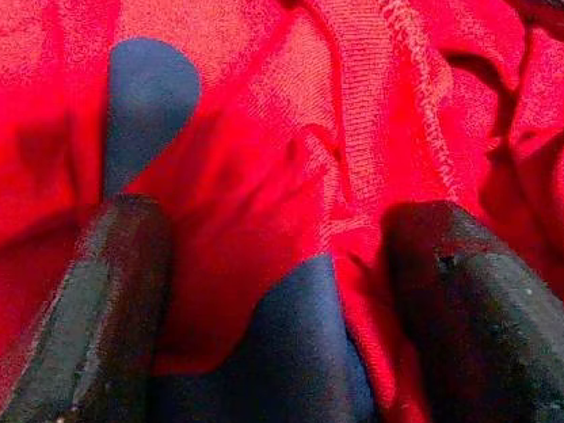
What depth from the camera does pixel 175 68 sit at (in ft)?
0.342

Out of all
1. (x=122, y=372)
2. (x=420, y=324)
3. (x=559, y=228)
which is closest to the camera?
(x=122, y=372)

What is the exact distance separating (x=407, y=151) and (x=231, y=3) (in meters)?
0.046

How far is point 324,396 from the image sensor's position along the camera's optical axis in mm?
77

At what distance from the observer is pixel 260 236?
0.089m

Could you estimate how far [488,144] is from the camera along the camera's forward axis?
120mm

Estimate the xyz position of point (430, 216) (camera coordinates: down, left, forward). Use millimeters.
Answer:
(1, -23, 88)

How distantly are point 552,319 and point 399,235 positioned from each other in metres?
0.030

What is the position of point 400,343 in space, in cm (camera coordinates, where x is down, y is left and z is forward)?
(2.1, -1.9, 8.9)

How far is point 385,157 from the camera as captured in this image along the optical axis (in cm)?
10.0

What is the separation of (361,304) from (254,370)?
2.1 cm

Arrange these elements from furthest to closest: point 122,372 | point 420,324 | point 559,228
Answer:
1. point 559,228
2. point 420,324
3. point 122,372

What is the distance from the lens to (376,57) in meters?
0.102

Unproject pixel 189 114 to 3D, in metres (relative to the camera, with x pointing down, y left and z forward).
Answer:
(-0.018, 0.018, 0.102)

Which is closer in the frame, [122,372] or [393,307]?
[122,372]

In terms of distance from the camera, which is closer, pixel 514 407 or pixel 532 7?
pixel 514 407

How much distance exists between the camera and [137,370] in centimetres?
6.6

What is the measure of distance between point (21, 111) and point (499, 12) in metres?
0.109

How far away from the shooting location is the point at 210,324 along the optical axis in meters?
0.085

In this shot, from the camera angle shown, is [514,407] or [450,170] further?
[450,170]

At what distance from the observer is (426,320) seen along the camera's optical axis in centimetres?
8.1

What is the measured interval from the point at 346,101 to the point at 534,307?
1.96 inches
